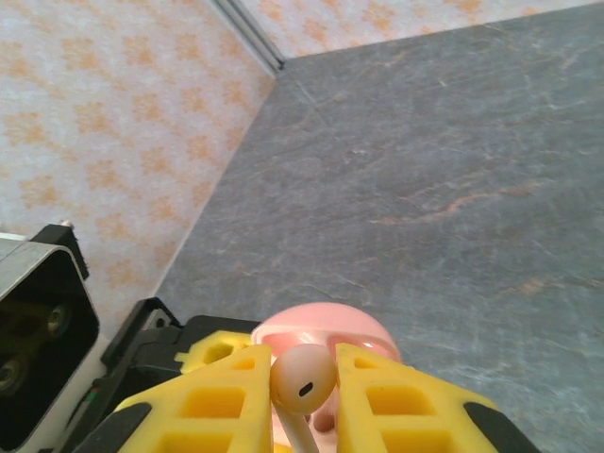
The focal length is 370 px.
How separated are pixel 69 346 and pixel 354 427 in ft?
0.309

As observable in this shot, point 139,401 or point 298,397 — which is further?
point 298,397

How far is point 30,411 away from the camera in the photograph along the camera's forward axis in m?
0.097

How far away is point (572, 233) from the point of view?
32.1cm

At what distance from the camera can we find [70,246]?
12.2cm

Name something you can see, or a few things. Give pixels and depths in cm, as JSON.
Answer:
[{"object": "pale pink earbud", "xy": [304, 377], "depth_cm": 8.7}]

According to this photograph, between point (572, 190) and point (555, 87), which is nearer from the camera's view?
point (572, 190)

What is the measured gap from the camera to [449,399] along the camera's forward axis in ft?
0.209

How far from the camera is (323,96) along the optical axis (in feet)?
2.086

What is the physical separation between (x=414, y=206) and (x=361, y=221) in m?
0.068

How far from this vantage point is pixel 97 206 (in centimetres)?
63.8

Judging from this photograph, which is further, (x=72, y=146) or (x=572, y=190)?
(x=72, y=146)

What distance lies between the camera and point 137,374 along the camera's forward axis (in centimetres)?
13.5

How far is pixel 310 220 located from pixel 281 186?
9.9 centimetres

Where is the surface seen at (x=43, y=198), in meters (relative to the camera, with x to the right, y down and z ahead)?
(-0.416, -0.039, 0.580)

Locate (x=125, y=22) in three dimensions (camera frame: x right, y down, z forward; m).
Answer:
(-0.302, -0.336, 0.610)

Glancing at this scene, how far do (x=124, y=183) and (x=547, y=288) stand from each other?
25.63 inches

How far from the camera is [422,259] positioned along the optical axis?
392 mm
